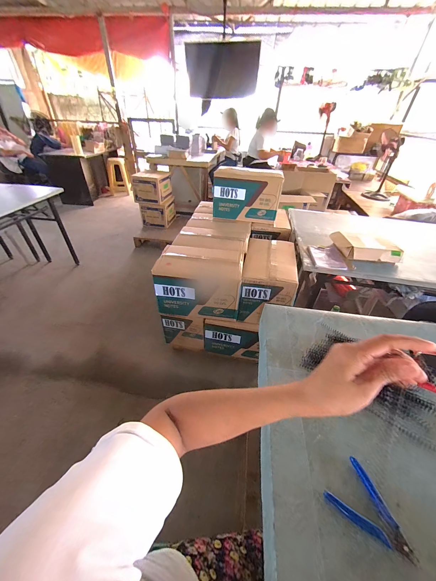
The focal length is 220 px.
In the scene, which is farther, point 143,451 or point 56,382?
point 56,382

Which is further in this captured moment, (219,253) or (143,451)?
(219,253)

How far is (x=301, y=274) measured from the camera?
1628 millimetres

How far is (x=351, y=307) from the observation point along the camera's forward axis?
1.730 meters

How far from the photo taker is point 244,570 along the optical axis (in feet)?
1.318

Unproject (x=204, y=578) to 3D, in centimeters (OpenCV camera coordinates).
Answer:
(-2.4, 50.2, 38.5)

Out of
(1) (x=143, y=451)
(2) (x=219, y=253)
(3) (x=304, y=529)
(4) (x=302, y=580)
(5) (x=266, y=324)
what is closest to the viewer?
(1) (x=143, y=451)

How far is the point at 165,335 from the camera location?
1432mm

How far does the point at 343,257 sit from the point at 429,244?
95.4 cm

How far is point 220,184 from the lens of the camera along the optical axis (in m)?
1.493

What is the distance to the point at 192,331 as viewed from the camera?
4.422 ft

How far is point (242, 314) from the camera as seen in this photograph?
46.73 inches

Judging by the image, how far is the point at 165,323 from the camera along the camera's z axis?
4.443 feet

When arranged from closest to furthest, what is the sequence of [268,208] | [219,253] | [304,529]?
[304,529] → [219,253] → [268,208]

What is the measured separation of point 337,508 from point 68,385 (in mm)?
1727

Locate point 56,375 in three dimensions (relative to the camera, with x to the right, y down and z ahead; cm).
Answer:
(-111.1, 58.4, 152.5)

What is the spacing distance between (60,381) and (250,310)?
1401 millimetres

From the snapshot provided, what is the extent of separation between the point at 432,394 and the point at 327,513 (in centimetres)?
35.8

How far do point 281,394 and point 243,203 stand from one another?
147.2 cm

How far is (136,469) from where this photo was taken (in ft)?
0.705

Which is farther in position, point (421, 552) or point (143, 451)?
point (421, 552)

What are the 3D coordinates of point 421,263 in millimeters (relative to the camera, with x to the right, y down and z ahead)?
(1205, -159, 1308)

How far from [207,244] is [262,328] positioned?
724 millimetres
